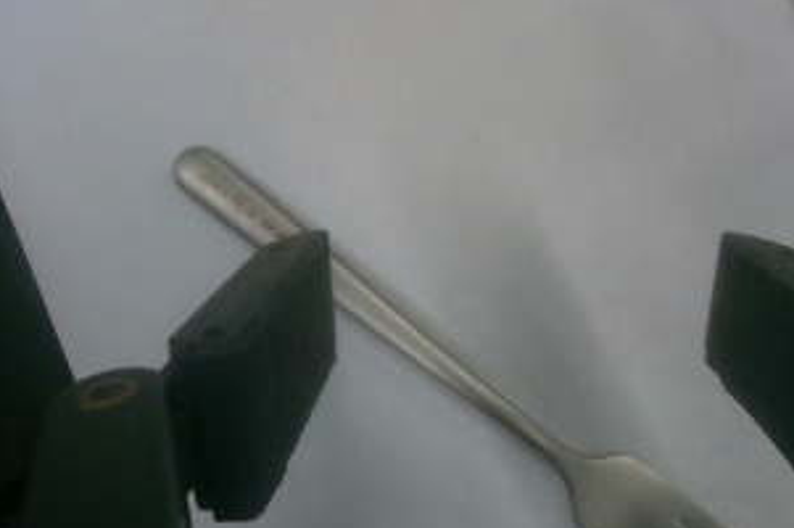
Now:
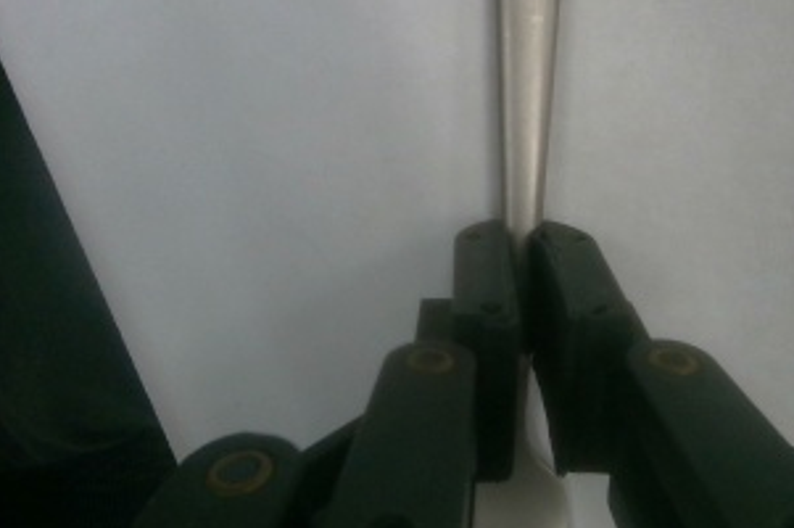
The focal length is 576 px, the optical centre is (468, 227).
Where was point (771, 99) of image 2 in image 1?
[570, 223]
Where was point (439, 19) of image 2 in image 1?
[338, 205]
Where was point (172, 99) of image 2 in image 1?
[156, 282]
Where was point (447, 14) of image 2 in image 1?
[343, 201]
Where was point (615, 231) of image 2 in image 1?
[482, 331]
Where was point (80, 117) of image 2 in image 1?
[89, 305]
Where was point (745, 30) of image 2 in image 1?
[542, 183]
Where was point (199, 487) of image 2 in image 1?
on the gripper
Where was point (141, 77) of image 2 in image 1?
[134, 271]
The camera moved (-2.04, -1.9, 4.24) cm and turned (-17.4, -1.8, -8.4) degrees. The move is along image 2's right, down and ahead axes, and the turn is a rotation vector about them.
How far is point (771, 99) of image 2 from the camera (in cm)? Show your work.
In image 1: (570, 223)
Lens distortion: small
Without the rotation = (570, 223) rotated by (17.4, 1.8, 8.4) degrees = (607, 60)
Disparity in x = 607 - 771 = -164 px
Pixels from centre = 607 - 468 = 139 px
Depth = (focal length * move right - pixels from centre * move ahead) / disparity = (576 * (-2.04) - 139 * 4.24) / (-164) = (-1175.04 - 589.36) / (-164) = -1764.4 / (-164) = 10.8 cm
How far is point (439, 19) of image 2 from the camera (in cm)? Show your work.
In image 1: (338, 205)
Lens distortion: small
Without the rotation = (338, 205) rotated by (17.4, 1.8, 8.4) degrees = (367, 4)
Disparity in x = 367 - 439 = -72 px
Pixels from centre = 367 - 468 = -101 px
Depth = (focal length * move right - pixels from centre * move ahead) / disparity = (576 * (-2.04) - (-101) * 4.24) / (-72) = (-1175.04 - (-428.24)) / (-72) = -746.8 / (-72) = 10.4 cm
